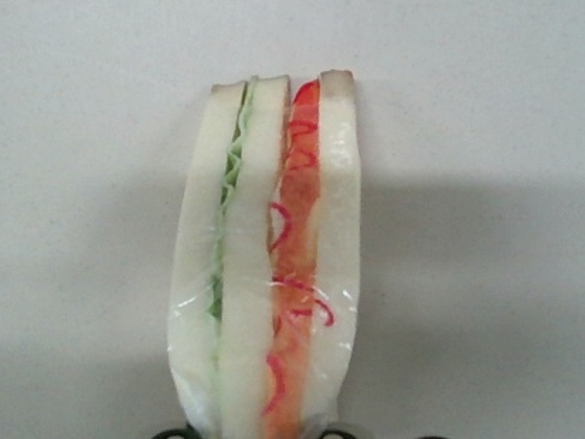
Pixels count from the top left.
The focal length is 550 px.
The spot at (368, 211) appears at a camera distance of 20 centimeters.
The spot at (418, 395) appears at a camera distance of 21 centimeters.
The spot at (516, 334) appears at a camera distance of 21 centimeters.
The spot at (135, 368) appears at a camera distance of 21 centimeters.
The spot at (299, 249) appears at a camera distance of 13 centimeters.
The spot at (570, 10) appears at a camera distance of 19 centimeters.
